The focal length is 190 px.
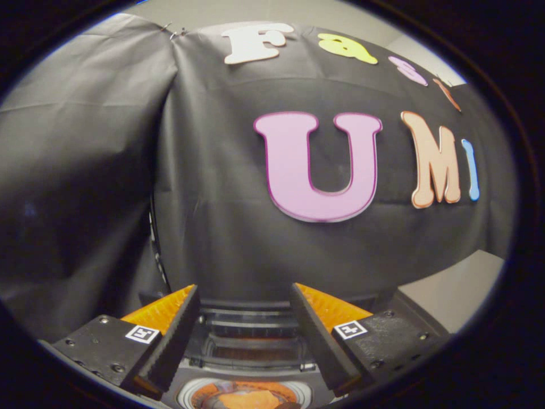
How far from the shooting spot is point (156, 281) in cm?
38.4

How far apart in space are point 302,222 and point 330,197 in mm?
98

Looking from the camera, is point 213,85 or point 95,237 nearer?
point 95,237

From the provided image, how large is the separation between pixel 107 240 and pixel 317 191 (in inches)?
19.14

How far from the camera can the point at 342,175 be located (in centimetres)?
42.7

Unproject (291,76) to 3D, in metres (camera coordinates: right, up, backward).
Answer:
(0.069, 0.407, -0.397)

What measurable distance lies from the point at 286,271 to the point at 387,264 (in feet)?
0.978

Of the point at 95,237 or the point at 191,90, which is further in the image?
the point at 191,90

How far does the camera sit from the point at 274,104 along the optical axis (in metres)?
0.416

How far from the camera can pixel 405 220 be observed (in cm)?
41.9

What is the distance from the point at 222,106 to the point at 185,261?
49.3cm

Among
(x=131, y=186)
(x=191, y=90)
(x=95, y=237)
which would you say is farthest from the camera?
(x=191, y=90)

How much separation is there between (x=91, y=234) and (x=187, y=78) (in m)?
0.537

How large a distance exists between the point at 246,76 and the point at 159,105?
0.257m

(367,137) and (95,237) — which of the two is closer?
(95,237)

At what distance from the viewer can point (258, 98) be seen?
0.416m

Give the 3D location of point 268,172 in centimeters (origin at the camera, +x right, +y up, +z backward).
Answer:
(-0.9, 8.7, -44.1)

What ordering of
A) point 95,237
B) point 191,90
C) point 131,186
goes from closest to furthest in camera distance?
point 95,237 < point 131,186 < point 191,90

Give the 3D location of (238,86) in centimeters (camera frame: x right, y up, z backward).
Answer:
(-7.9, 38.1, -41.3)

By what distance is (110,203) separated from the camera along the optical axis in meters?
0.266

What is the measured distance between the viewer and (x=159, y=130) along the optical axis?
0.370 metres

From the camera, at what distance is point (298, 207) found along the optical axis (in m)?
0.443

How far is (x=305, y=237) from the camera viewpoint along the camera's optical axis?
0.449m
